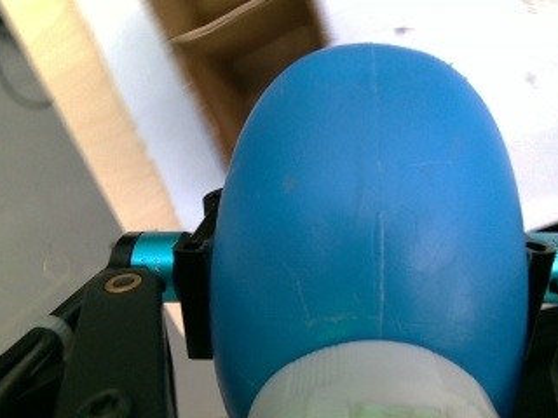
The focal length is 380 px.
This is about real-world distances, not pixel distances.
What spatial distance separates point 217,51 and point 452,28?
9.27 inches

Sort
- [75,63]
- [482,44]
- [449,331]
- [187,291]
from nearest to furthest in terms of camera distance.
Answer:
[449,331], [187,291], [482,44], [75,63]

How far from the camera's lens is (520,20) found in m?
0.356

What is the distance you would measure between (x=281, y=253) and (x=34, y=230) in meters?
1.592

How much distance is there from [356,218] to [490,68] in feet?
1.295

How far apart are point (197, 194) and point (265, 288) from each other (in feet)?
1.320

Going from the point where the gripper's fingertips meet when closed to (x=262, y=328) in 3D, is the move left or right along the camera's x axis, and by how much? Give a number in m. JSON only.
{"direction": "left", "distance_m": 0.023}

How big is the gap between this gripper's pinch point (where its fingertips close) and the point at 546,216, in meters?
0.405

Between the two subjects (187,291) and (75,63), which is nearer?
(187,291)

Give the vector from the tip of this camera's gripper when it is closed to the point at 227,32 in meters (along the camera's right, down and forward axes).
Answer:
(-0.057, -0.136, 0.166)

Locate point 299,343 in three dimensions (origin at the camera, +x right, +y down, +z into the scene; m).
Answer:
(0.004, 0.024, 0.066)

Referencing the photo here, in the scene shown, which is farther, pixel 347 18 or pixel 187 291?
pixel 347 18

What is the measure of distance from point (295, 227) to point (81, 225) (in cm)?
148.0

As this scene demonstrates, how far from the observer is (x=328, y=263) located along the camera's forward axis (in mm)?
67

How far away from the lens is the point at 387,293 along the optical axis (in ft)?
0.209

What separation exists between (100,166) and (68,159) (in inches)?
38.70

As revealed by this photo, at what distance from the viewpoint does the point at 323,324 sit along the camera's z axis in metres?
0.065

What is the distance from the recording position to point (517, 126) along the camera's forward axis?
1.254 feet

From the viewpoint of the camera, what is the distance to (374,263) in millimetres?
65

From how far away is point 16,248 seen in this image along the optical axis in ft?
4.713

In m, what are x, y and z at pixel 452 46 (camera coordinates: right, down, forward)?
(0.177, -0.167, 0.371)

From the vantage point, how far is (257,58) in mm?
400

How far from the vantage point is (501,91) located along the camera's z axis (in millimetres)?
375

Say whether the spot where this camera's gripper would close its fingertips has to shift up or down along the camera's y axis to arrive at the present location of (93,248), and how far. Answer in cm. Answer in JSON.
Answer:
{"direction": "down", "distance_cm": 13.1}

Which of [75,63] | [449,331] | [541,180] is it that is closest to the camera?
[449,331]

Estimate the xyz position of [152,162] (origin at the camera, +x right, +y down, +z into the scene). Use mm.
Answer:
(-148, -54, 460)

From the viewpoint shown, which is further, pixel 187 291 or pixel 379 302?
pixel 187 291
